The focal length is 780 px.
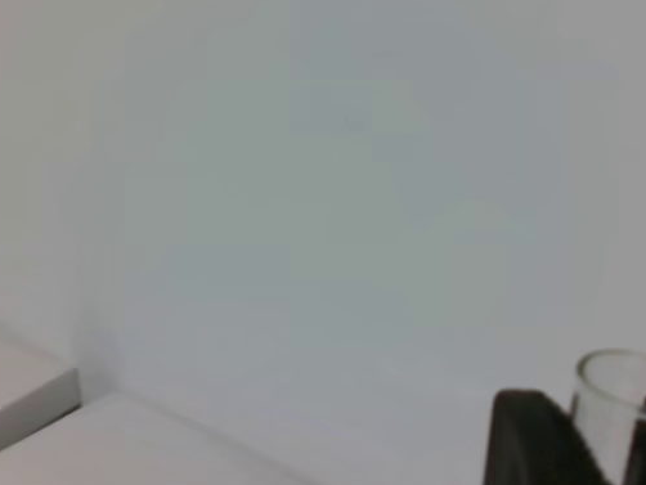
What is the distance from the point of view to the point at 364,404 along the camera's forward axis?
39.0 cm

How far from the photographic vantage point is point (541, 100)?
29.7 cm

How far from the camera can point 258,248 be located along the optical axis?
1.319 ft

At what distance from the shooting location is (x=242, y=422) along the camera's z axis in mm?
446

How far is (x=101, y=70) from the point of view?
42.7 centimetres

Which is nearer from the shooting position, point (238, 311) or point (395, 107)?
point (395, 107)

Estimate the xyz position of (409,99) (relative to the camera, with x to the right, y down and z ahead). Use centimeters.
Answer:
(3.6, -5.9, 32.7)

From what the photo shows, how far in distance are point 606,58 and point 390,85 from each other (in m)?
0.086

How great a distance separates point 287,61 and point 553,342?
0.167 metres

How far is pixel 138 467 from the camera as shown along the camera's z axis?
1.439ft

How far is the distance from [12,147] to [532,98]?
1.120ft

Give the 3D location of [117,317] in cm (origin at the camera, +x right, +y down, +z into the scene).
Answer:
(-12.9, 4.7, 48.7)

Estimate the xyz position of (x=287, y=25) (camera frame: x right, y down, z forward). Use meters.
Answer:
(-0.016, -0.096, 0.348)

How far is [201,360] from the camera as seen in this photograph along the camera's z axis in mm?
452

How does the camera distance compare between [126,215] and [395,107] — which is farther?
[126,215]

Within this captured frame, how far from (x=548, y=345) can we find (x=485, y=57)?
4.64 inches

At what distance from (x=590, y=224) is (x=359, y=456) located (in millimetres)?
172

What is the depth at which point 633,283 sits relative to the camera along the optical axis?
0.298 m

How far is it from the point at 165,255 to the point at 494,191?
8.08 inches

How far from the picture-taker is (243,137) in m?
0.383
